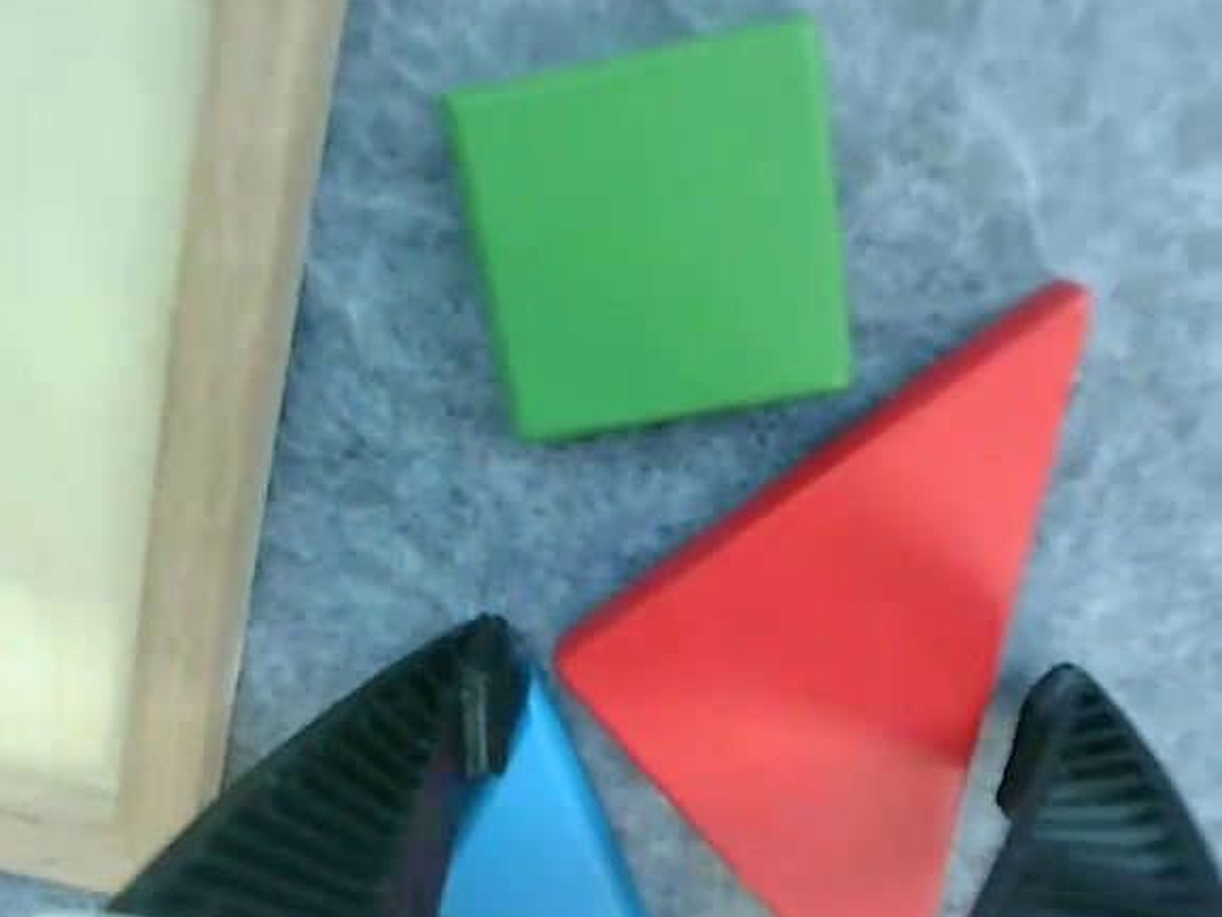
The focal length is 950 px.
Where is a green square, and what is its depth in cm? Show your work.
Pixel: (650, 223)
Opposite edges: (625, 53), (702, 414)
Size in the image = sqrt((702 - 625)^2 + (414 - 53)^2) = 369 px
Real size ≈ 3.5 cm
Depth = focal length * real size / size in the image = 950 * 3.5 / 369 = 9.0 cm
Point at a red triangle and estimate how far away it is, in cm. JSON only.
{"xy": [841, 637], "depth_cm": 10.4}
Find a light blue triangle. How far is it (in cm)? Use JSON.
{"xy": [533, 850], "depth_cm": 11.4}
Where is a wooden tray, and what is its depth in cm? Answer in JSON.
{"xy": [268, 319], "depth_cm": 9.6}
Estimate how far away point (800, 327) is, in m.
0.094
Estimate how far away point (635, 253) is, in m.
0.092
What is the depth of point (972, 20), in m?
0.093
